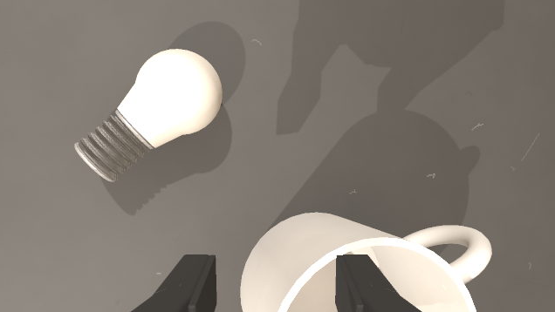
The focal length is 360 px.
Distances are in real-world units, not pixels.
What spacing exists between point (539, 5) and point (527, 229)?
158 mm

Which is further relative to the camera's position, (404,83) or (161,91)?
(404,83)

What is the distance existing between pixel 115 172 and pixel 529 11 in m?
0.29

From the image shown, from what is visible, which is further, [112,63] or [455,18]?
[455,18]

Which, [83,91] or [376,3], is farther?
[376,3]

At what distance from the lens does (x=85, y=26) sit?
19.6 cm

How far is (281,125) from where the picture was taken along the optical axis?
0.22 meters

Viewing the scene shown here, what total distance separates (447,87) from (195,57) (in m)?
0.17

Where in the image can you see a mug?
(332,236)

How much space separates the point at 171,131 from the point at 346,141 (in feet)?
0.35

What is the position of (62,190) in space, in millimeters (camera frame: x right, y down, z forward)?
(-113, 18, 191)

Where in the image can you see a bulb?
[154,111]

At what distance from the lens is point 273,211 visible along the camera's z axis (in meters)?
0.21

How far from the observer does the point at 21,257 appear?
18.6cm

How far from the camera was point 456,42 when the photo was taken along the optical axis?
24.4 centimetres

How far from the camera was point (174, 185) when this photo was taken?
203mm

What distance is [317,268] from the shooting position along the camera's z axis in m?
0.14

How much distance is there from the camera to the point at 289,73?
21.9cm

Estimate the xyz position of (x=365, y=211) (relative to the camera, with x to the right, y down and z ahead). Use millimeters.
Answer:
(54, 34, 227)
